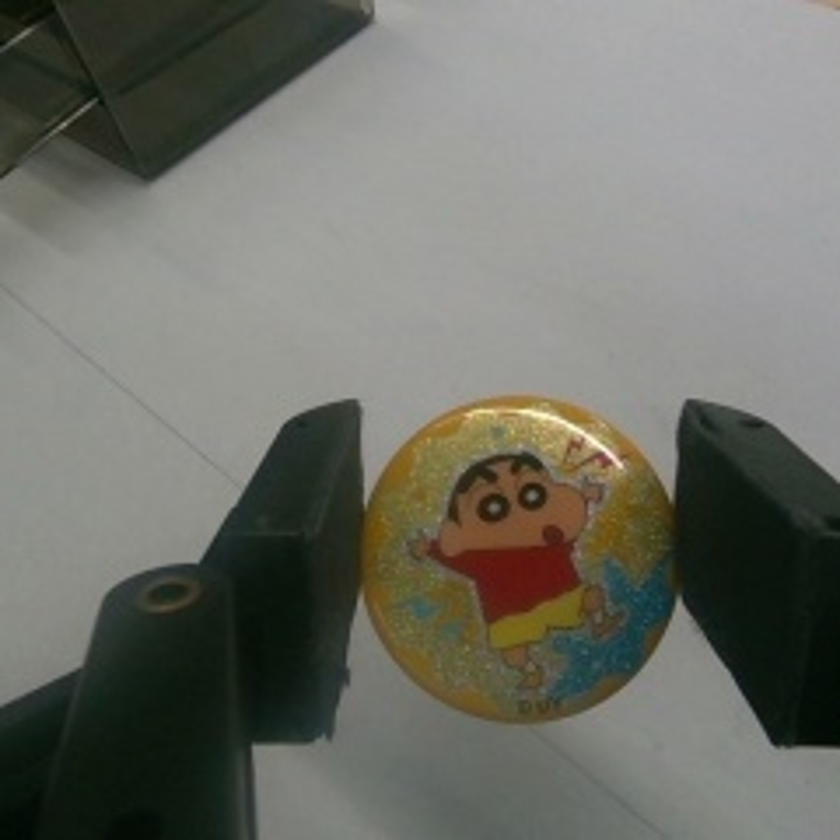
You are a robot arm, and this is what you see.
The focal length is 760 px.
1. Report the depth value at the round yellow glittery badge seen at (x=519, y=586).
Estimated at 8.8 centimeters.
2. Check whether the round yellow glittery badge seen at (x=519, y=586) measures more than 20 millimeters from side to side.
Yes
